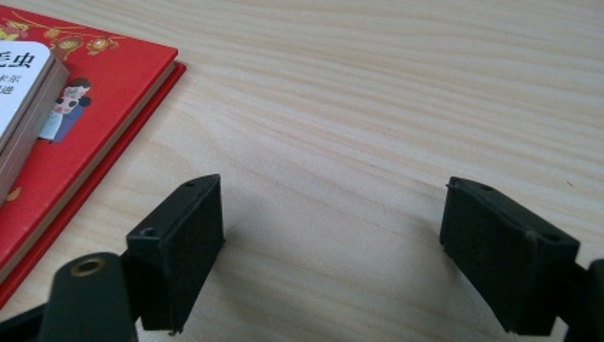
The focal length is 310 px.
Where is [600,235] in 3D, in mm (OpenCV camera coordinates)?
(100, 21, 103)

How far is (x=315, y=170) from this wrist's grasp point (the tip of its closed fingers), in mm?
10

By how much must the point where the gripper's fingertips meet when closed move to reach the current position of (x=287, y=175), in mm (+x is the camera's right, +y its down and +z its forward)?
(-14, -7, 3)

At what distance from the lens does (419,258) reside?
100mm

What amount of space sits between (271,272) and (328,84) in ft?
0.277

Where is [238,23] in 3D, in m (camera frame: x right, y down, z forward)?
(-0.032, -0.077, 0.160)

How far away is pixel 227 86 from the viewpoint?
13.8 centimetres

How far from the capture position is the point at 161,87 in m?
0.134

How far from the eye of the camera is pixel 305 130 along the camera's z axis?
12.6 cm

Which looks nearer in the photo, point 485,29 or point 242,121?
point 242,121

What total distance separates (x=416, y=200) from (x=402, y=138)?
2.7 cm

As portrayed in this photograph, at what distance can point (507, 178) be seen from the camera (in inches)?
4.50

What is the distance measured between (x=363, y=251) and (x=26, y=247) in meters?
0.105

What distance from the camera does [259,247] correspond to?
102 mm

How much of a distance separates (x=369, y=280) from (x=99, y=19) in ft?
0.601

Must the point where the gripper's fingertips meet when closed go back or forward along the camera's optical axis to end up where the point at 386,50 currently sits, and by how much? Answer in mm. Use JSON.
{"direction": "forward", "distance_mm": 37}

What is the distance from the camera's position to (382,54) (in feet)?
0.486

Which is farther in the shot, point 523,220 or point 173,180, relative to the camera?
point 173,180

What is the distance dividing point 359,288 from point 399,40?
0.397 ft

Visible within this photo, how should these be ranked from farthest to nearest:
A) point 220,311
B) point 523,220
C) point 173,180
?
point 173,180 → point 220,311 → point 523,220

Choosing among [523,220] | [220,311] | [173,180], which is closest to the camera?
[523,220]

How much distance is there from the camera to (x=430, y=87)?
13.7 centimetres

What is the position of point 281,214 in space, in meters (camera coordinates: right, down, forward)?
(-0.007, 0.015, 0.107)

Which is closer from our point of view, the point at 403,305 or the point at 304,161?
the point at 403,305

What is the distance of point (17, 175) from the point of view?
0.332 feet

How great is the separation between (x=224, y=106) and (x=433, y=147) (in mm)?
87

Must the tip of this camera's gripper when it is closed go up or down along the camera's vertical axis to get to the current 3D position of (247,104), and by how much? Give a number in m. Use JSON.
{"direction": "up", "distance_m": 0.037}
